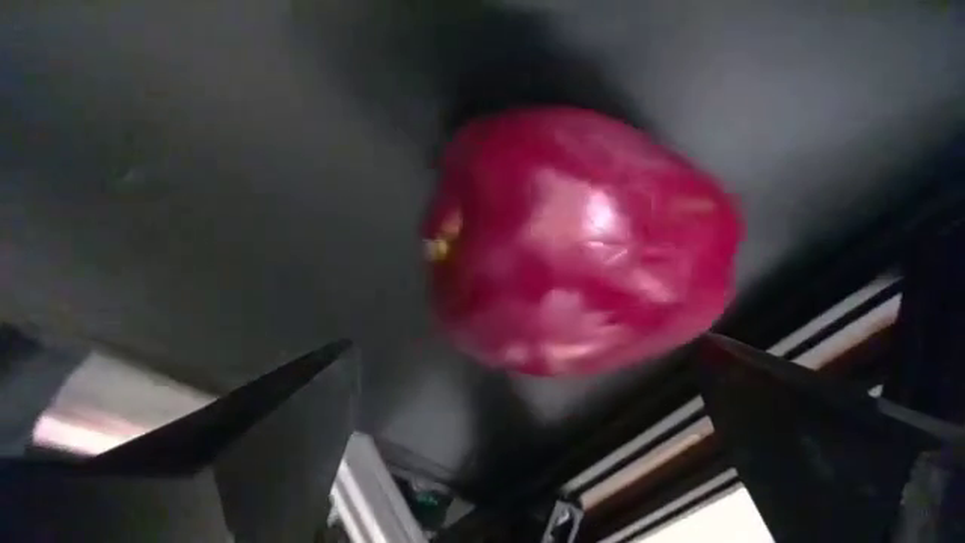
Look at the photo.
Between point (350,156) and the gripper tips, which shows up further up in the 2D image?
point (350,156)
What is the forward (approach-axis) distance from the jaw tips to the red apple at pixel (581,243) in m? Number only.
0.006
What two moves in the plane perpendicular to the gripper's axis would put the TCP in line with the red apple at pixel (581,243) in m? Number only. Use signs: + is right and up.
+0.009, +0.024
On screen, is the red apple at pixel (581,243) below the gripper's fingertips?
no
